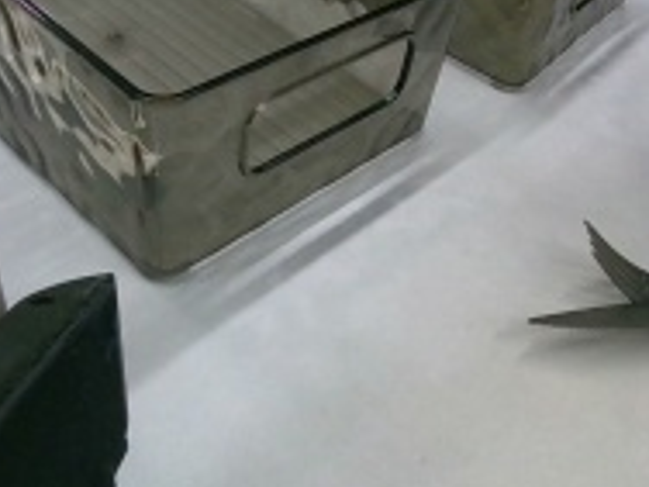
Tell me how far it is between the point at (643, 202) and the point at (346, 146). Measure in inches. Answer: About 5.4 in, straight-line.
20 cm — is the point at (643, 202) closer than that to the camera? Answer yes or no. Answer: No.
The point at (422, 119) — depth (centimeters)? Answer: About 33.0 cm.
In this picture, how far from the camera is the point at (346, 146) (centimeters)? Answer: About 29.0 cm from the camera.
